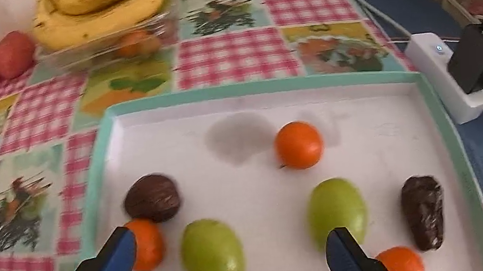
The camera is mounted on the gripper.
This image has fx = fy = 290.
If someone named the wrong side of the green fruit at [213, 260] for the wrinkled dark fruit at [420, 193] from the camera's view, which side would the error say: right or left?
Left
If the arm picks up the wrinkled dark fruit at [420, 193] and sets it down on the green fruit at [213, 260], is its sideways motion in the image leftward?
Yes
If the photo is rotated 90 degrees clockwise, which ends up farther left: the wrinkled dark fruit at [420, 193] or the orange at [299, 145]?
The wrinkled dark fruit
